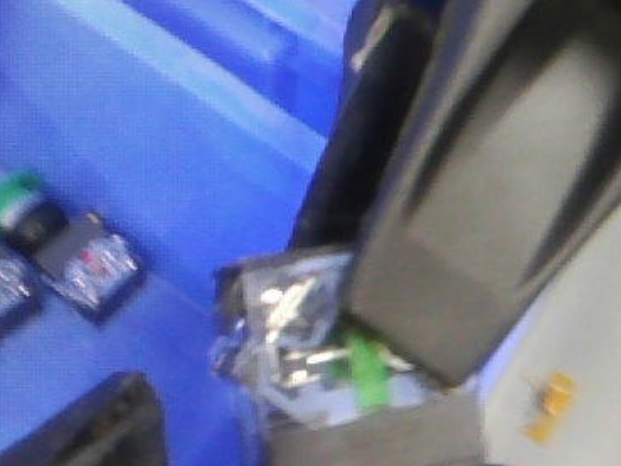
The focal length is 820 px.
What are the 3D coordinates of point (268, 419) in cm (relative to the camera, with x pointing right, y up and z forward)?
(-0.5, -2.4, 10.9)

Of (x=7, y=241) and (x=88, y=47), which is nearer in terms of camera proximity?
(x=88, y=47)

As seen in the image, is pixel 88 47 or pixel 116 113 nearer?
pixel 88 47

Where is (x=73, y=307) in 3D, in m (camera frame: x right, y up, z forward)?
(-0.113, -0.036, 0.412)

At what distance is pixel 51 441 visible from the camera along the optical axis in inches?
3.58

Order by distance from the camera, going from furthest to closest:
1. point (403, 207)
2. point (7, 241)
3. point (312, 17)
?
1. point (7, 241)
2. point (312, 17)
3. point (403, 207)

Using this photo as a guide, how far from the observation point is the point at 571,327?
1.37m

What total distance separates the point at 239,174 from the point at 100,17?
75 mm

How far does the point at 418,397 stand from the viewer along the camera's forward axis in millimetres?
114

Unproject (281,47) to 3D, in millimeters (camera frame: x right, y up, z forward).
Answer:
(-11, 76, 342)

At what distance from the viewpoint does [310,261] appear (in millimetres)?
113

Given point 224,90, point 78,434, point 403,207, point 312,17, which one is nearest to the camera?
point 78,434

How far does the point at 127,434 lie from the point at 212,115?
0.22 m

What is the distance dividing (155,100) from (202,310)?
138mm

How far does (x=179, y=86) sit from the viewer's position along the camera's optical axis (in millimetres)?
306

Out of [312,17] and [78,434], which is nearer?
[78,434]

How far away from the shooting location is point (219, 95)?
0.30m

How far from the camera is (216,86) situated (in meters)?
0.30

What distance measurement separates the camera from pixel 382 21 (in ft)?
0.48

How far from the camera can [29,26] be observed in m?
0.34

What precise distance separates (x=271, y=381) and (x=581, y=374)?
4.310ft

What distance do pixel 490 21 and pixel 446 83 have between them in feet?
0.04
